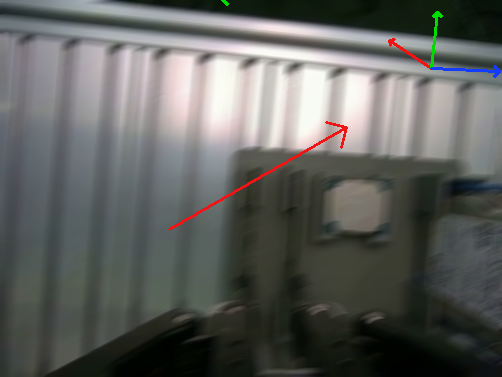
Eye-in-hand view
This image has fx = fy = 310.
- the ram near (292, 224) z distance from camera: 26.4 centimeters
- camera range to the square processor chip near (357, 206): 25.9 centimeters
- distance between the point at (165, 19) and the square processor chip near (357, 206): 23.4 centimeters
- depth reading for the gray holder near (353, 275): 27.2 centimeters
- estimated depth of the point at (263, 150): 27.1 centimeters
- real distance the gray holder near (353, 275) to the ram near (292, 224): 7.2 centimeters
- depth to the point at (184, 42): 27.5 centimeters
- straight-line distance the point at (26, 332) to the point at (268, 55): 33.0 centimeters
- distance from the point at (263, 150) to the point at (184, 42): 12.0 centimeters
